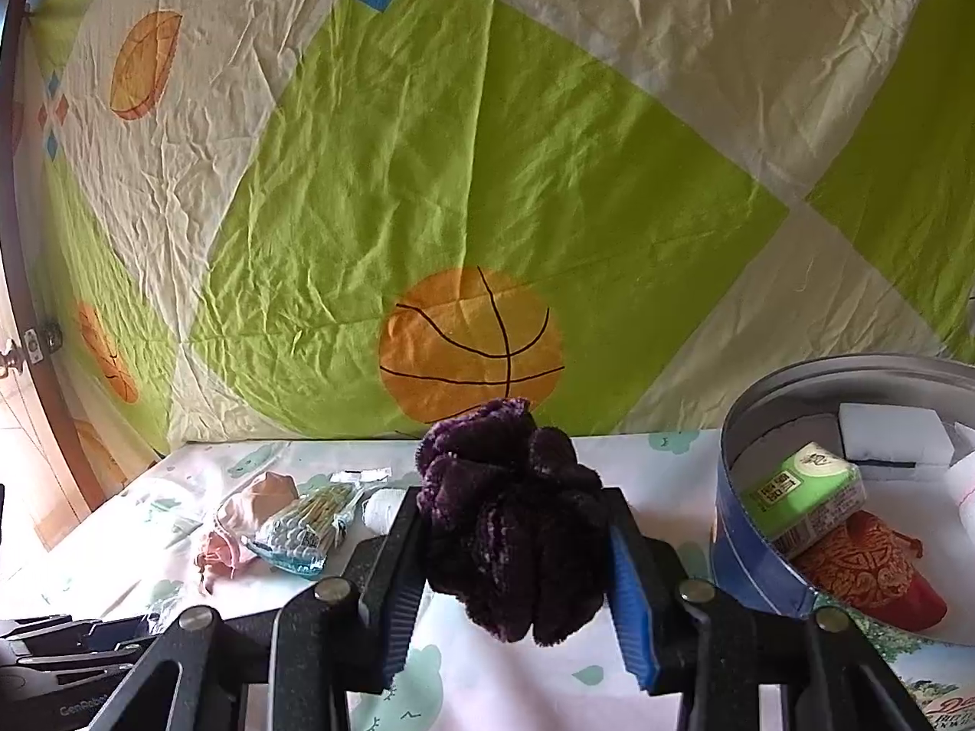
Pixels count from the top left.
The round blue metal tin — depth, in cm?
15.6 centimetres

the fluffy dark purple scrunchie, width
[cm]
4.1 centimetres

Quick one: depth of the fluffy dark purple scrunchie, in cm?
10.0 centimetres

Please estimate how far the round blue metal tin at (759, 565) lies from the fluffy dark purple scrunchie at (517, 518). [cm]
11.9 centimetres

